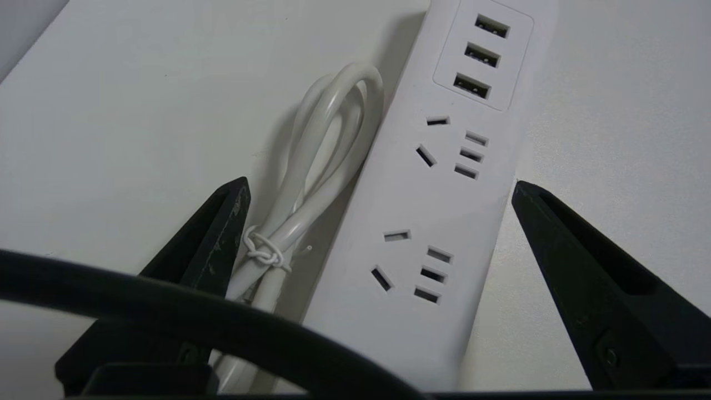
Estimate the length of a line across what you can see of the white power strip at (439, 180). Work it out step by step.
True size ≈ 4.7 cm
Opposite edges: (366, 161), (506, 199)
Apparent size = √((506 − 366)² + (199 − 161)²) = 145 px
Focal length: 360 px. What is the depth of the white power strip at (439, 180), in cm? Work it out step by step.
Distance = focal length × true size ÷ apparent size = 360 × 4.7 ÷ 145 = 11.7 cm
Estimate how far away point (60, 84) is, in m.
0.136
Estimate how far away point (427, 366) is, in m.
0.099
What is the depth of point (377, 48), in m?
0.155
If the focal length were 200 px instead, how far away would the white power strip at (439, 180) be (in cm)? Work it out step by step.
Distance = focal length × true size ÷ apparent size = 200 × 4.7 ÷ 145 = 6.5 cm
